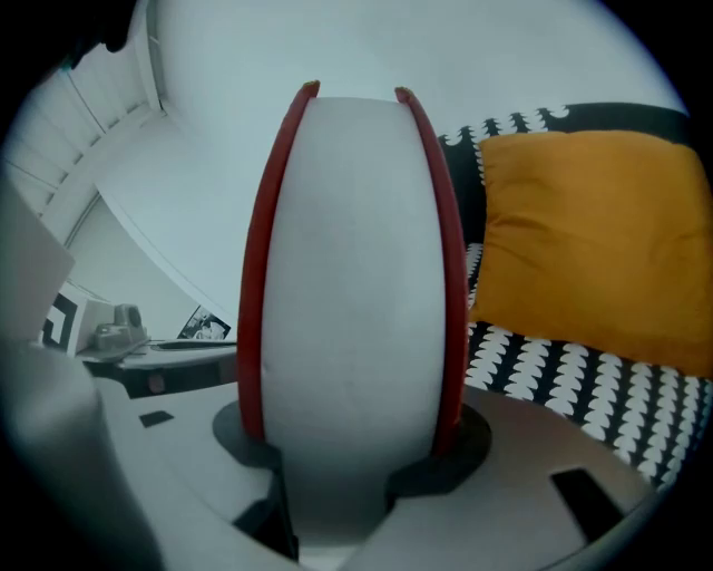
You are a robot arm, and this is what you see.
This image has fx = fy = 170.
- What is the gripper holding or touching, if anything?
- A large, smooth white object between its red fingers
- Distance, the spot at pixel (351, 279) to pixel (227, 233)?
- ~156.3 cm
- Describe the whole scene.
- A gripper with two red fingers is around a large, smooth white object in the middle of the view. To the right, a mustard-coloured cushion rests on black and white patterned fabric. Pale walls fill the background, with a cluttered surface on the left.
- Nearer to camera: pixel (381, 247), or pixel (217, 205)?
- Looks like pixel (381, 247).
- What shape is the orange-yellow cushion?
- Roughly square
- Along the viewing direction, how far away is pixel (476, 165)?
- 30.7 cm or so.
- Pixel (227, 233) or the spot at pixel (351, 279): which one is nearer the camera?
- It's the spot at pixel (351, 279).
